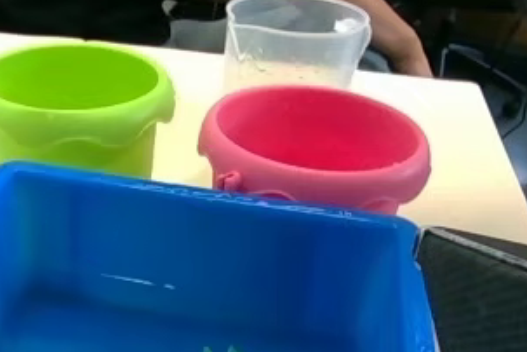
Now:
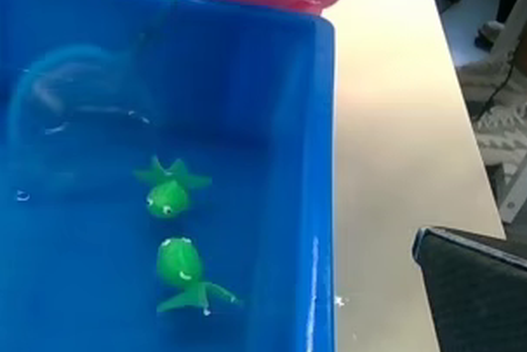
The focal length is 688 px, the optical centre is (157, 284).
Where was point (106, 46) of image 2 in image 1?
[179, 250]
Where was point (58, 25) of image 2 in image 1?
[129, 230]
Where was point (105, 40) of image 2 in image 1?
[177, 245]
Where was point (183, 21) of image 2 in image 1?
[258, 227]
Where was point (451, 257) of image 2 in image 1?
on the gripper
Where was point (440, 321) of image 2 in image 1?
on the gripper
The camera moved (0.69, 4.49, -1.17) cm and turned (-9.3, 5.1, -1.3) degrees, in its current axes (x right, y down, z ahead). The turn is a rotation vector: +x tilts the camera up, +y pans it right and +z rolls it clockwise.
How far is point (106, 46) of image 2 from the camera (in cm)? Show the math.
Match in image 1: (179, 250)
Lens distortion: small
Corrected for the turn = (179, 250) rotated by (9.3, -5.1, 1.3) degrees = (119, 136)
Parallax in y = 136 - 46 = 90 px
Pixels from centre = 136 - 284 = -148 px
Depth = (focal length × move down - pixels from centre × move ahead) / parallax = (688 × 4.49 - (-148) × (-1.17)) / 90 = (3089.12 - 173.16) / 90 = 2915.96 / 90 = 32.4 cm
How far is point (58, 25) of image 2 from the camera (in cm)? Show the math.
Match in image 1: (129, 230)
Lens distortion: small
Corrected for the turn = (129, 230) rotated by (9.3, -5.1, 1.3) degrees = (68, 113)
Parallax in y = 113 - 25 = 88 px
Pixels from centre = 113 - 284 = -171 px
Depth = (focal length × move down - pixels from centre × move ahead) / parallax = (688 × 4.49 - (-171) × (-1.17)) / 88 = (3089.12 - 200.07) / 88 = 2889.05 / 88 = 32.8 cm
